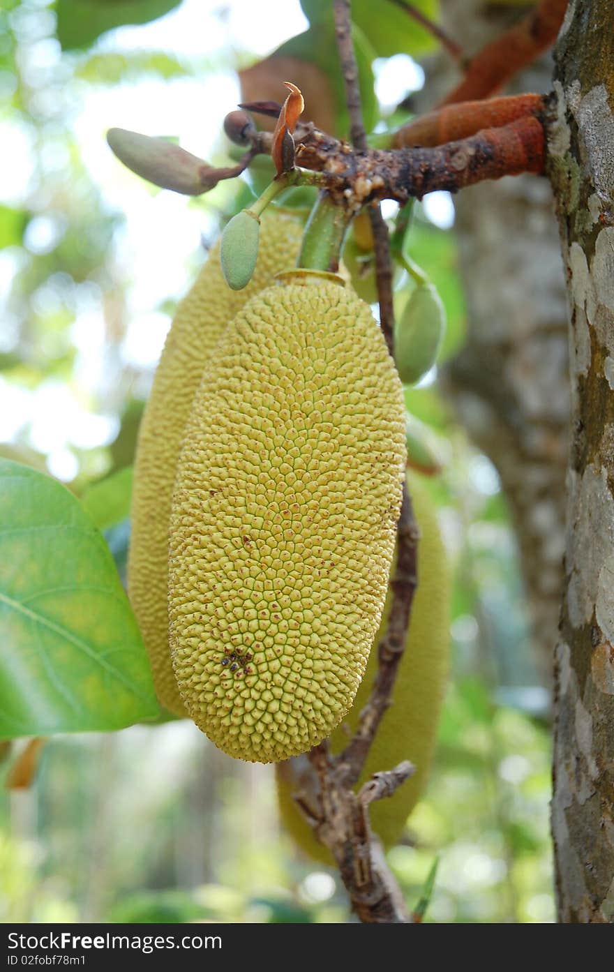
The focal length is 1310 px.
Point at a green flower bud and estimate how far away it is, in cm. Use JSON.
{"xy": [163, 162], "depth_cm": 75.2}
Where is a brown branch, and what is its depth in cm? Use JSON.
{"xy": [388, 643], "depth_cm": 84.3}
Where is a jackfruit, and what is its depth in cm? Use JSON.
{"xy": [171, 424], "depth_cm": 84.7}
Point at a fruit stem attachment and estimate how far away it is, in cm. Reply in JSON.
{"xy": [324, 235], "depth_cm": 77.9}
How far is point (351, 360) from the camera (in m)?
0.722
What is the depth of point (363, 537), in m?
0.692
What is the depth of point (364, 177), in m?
0.756
